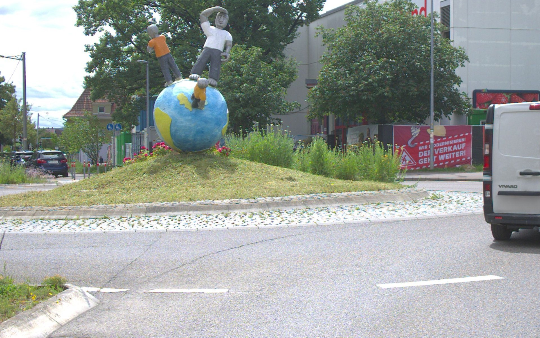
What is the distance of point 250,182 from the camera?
2094 cm

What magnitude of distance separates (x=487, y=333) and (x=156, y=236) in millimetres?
8143

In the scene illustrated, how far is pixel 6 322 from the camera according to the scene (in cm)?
748

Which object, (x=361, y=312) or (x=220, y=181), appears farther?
(x=220, y=181)

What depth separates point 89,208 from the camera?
18503 millimetres

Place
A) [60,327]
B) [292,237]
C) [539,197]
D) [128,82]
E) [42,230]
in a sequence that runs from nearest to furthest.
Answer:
[60,327] < [539,197] < [292,237] < [42,230] < [128,82]

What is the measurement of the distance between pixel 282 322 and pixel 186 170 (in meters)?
13.8

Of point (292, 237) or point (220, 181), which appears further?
point (220, 181)

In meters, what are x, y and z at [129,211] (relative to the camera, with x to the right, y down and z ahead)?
(-2.59, 0.85, 18.05)

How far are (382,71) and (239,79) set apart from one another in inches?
373

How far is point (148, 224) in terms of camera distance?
1671 centimetres

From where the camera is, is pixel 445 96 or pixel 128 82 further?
pixel 128 82

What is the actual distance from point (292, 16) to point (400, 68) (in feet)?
76.7

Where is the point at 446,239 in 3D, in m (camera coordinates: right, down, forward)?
(2.56, 1.06, 13.84)

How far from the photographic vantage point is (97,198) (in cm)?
2024

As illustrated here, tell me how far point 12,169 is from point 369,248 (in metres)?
26.7

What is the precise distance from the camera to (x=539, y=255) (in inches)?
478

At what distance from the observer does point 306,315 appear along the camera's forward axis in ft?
27.9

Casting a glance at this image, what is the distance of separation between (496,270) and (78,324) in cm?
500

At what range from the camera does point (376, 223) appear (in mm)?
16140

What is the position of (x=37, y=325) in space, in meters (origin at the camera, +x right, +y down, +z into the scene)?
(-1.81, 1.24, 7.55)

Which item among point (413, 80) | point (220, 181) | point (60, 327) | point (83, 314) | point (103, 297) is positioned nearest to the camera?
point (60, 327)

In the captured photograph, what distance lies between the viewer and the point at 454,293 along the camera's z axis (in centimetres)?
939
